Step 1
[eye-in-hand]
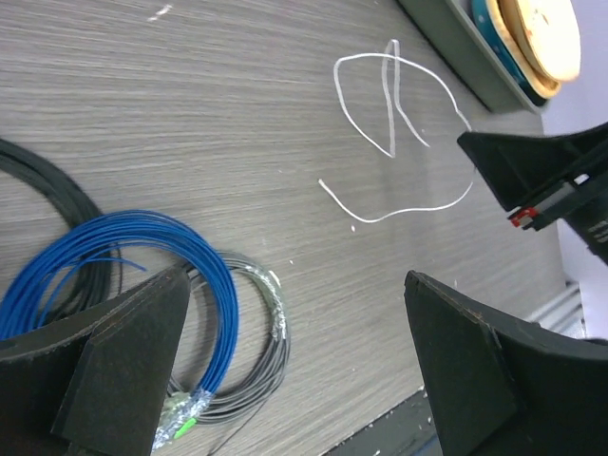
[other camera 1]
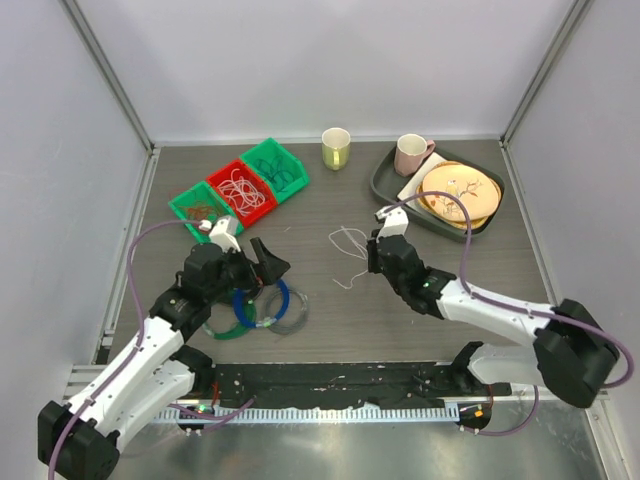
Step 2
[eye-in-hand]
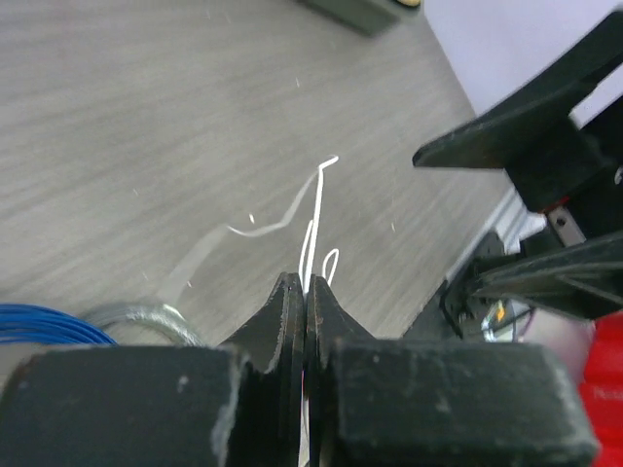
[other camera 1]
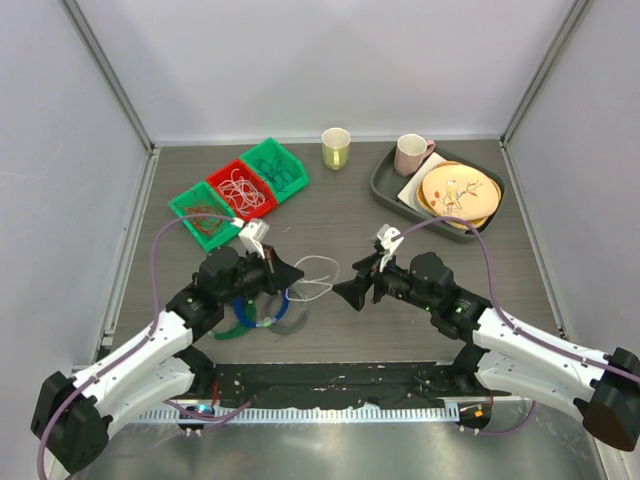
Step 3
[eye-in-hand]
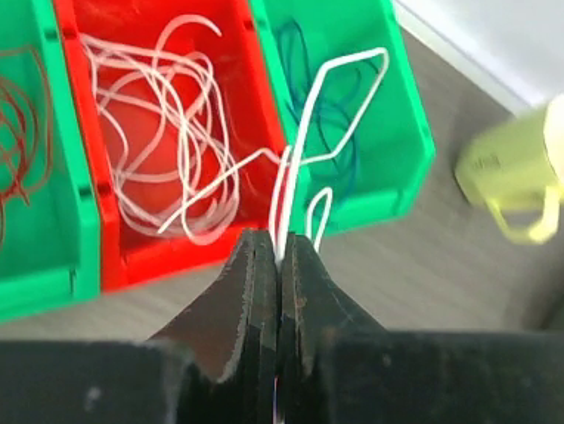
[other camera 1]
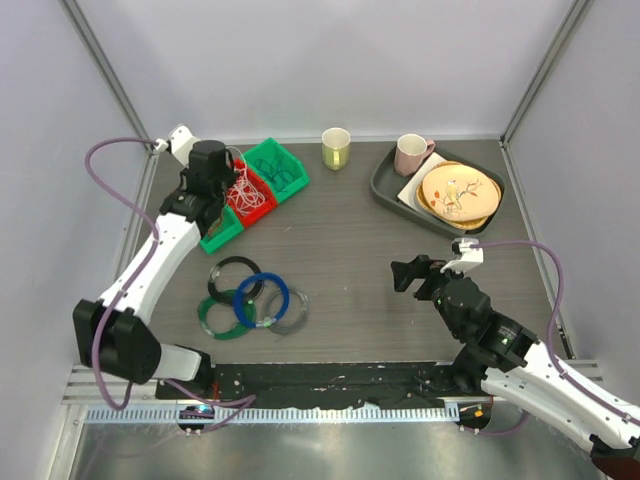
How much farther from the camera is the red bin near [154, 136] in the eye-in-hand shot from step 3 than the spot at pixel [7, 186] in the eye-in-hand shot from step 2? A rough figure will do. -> 173 millimeters
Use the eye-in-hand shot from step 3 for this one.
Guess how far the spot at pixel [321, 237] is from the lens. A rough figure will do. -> 416 millimeters
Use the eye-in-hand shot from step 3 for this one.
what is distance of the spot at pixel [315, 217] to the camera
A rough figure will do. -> 409 millimeters
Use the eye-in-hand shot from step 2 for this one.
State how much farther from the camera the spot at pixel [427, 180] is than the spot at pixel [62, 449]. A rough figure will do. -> 490 millimeters
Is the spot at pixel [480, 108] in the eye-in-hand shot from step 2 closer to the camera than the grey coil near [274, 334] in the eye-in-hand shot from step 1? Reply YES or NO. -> NO
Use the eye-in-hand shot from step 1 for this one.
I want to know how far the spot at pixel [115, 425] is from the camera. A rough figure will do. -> 90 millimeters
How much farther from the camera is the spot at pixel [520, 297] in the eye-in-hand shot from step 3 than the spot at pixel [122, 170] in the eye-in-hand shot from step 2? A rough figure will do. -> 267 millimeters
